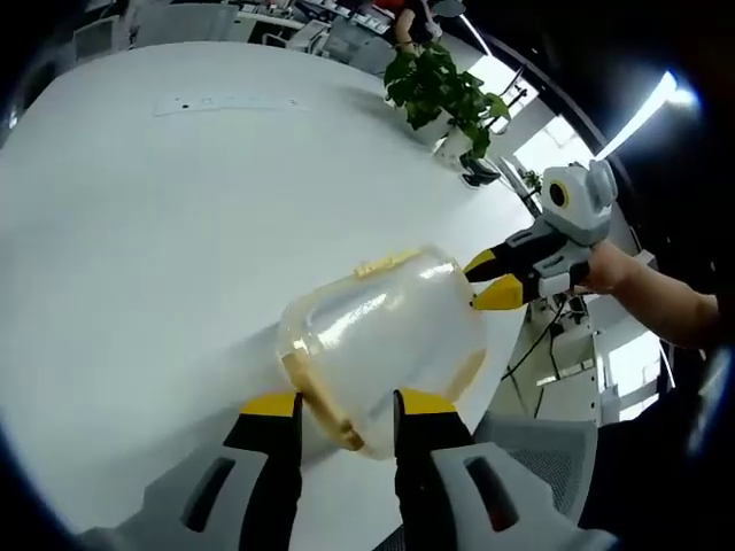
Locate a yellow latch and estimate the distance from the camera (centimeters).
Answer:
(318, 396), 11.3 centimeters

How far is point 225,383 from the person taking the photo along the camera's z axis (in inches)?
5.58

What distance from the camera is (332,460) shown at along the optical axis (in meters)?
0.152

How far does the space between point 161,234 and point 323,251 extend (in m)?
0.161

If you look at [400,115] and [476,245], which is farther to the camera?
[400,115]

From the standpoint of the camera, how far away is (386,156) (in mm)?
425

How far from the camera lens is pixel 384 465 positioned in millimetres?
169

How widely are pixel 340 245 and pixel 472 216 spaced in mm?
406

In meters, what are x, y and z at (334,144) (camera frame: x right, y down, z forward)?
(-0.043, -0.219, 0.353)

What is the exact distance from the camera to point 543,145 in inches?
137.84

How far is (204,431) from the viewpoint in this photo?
0.116 meters

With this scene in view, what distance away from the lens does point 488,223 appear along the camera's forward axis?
0.575 metres

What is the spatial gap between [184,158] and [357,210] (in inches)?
8.92

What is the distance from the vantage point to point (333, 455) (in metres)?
0.155

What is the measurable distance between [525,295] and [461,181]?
537 mm

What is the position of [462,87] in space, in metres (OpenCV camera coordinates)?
(0.248, -0.468, 0.421)

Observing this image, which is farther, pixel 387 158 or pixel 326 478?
pixel 387 158

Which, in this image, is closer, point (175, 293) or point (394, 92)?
point (175, 293)
